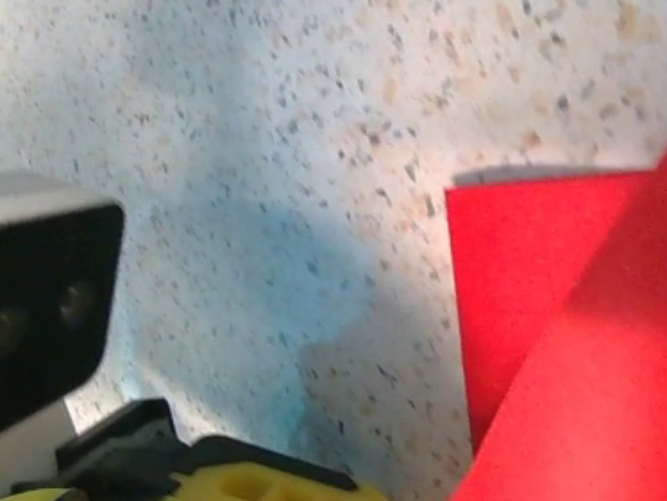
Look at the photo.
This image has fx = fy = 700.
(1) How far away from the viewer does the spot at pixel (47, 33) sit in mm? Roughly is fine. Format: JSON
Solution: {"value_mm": 282}
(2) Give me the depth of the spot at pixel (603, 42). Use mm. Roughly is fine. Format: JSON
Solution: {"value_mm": 110}
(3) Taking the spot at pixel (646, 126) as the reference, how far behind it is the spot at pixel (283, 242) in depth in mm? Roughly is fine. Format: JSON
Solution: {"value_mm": 81}
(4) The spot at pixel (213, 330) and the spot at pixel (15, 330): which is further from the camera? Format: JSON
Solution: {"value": "spot at pixel (213, 330)"}
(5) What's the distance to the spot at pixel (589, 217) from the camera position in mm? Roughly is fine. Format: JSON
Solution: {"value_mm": 115}
